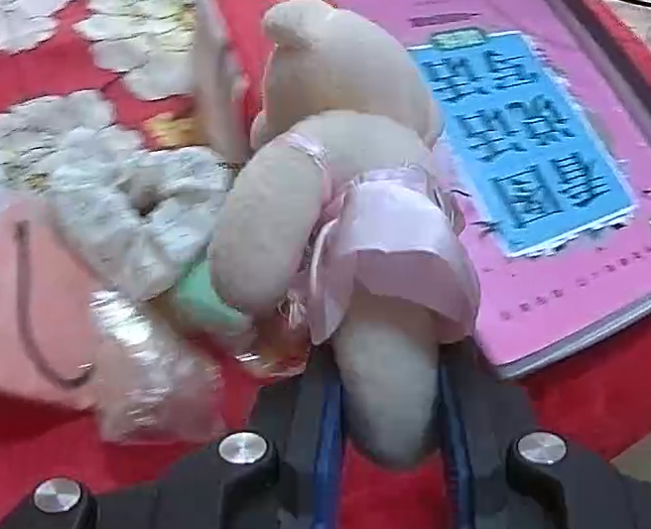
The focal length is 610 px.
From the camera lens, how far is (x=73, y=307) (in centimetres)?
27.3

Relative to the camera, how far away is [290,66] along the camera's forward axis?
5.13 inches

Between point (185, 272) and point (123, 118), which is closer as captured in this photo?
point (185, 272)

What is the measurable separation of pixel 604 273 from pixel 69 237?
30.5cm

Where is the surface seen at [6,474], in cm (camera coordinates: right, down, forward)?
(-15.2, 10.4, 25.1)

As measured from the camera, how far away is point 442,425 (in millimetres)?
99

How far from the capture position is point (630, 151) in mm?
398

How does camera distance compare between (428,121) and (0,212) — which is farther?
(0,212)

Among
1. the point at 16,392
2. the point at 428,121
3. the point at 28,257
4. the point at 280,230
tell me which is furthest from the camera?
the point at 28,257

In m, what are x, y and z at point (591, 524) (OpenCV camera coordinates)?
(0.031, 0.033, 0.065)

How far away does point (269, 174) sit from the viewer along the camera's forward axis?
0.12m

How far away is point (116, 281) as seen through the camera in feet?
0.94

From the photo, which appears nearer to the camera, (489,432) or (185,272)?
(489,432)

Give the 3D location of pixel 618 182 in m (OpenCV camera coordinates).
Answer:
(0.201, -0.053, 0.383)

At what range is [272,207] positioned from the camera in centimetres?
11.3

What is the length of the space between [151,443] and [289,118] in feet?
0.63

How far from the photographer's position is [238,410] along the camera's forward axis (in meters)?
0.28

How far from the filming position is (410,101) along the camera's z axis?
139mm

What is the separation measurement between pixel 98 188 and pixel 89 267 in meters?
0.04

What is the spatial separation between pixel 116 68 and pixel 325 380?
0.33 m

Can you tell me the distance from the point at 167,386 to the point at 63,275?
7.7 centimetres

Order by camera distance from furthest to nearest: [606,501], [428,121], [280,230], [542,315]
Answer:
[542,315]
[428,121]
[280,230]
[606,501]

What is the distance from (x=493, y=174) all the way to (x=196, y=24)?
0.20 meters
